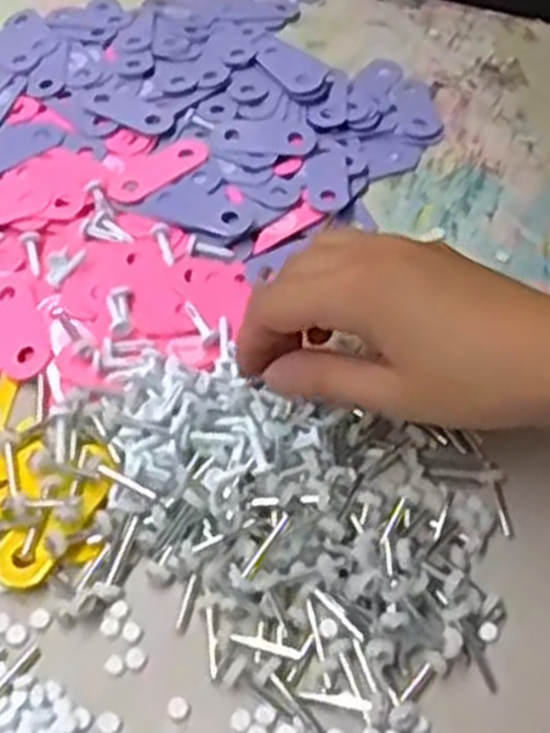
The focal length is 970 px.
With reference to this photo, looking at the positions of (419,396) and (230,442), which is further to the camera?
(230,442)

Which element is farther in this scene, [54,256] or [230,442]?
[54,256]

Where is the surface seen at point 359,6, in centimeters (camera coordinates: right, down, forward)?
(5.9, -25.2, 64.6)

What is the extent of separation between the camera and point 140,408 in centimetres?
44.6

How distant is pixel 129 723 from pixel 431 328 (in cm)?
18.5

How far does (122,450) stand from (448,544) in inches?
5.75

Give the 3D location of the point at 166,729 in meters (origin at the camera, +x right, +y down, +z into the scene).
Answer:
(-0.038, 0.132, 0.392)

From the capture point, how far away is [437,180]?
0.550 meters

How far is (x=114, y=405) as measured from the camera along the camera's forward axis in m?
0.449

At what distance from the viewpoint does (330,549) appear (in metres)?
0.410

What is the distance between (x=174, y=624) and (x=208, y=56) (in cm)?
33.8

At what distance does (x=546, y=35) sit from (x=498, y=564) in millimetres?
380

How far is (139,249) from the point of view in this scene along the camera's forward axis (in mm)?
499

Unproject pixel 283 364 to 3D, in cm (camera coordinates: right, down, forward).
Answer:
(0.4, -0.2, 42.8)

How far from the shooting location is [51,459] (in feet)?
1.426

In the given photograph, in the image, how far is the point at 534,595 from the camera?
414 mm

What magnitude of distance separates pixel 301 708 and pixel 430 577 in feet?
0.225

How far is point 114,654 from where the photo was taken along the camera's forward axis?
40.8 centimetres

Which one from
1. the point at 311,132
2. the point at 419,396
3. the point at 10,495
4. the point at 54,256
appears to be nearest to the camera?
the point at 419,396

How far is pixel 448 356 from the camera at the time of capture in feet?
1.234

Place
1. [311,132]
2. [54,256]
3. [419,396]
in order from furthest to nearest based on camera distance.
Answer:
[311,132], [54,256], [419,396]

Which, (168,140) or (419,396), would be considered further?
(168,140)

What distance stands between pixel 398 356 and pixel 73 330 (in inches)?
6.85
